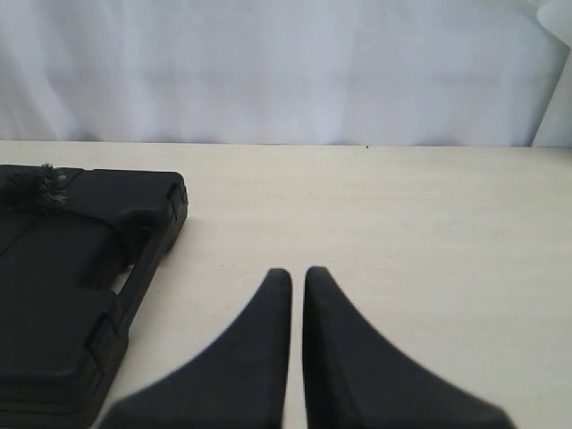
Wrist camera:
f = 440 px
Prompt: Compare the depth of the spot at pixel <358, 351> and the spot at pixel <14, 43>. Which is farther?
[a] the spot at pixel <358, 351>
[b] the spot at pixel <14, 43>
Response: [b] the spot at pixel <14, 43>

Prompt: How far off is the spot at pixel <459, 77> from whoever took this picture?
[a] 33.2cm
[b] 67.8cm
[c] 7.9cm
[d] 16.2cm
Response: [b] 67.8cm

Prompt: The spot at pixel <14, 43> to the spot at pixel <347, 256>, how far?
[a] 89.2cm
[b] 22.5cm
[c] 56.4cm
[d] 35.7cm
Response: [c] 56.4cm

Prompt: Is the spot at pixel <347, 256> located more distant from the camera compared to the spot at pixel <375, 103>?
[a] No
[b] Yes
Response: [a] No

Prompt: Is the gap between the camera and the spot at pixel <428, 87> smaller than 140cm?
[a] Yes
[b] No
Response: [a] Yes

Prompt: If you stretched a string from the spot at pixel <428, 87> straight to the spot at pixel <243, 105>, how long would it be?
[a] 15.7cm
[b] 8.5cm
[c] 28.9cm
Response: [c] 28.9cm

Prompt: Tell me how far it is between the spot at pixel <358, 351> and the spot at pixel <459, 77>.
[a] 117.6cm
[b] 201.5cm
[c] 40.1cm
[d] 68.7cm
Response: [d] 68.7cm

